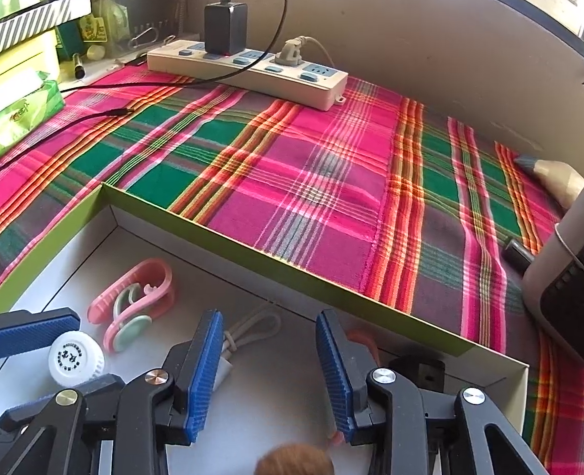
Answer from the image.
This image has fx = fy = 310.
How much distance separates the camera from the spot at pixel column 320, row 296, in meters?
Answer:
Around 0.130 meters
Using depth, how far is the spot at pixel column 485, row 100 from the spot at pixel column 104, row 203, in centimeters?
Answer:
Around 49.4 centimeters
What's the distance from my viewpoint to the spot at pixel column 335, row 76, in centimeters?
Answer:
Around 30.6 centimeters
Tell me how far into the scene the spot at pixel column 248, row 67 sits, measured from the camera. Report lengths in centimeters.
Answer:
Around 29.3 centimeters
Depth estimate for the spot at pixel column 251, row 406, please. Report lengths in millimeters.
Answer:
Around 118 millimeters
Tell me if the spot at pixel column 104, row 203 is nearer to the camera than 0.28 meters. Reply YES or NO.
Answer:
YES
